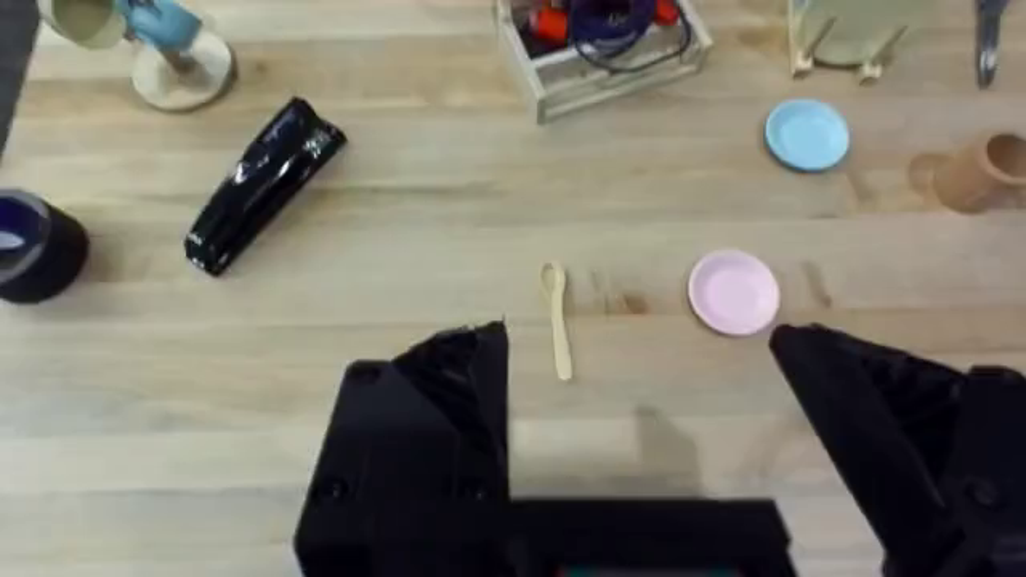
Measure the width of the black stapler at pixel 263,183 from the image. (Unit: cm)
5.7 centimeters
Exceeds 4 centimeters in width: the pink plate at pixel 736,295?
yes
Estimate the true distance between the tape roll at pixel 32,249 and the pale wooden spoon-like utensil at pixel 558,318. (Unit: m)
0.456 meters
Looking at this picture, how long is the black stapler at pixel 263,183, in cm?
17.2 centimeters
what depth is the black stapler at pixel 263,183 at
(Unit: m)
0.528 meters
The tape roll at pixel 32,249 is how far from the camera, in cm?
49.9 centimeters
